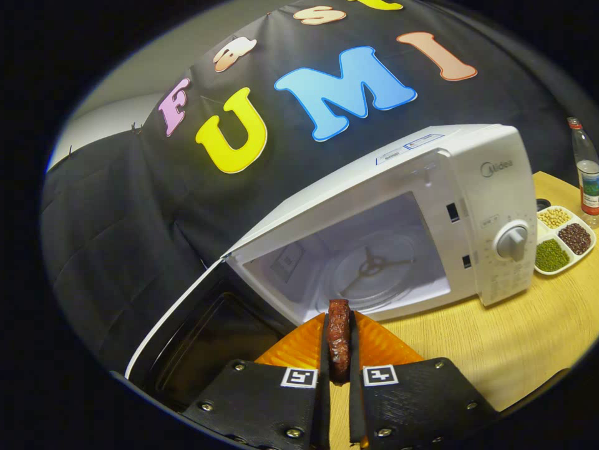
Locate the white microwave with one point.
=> [433, 207]
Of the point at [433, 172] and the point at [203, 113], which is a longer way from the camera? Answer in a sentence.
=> My answer is the point at [203, 113].
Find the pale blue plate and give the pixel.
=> No pale blue plate in view, so I can't say.
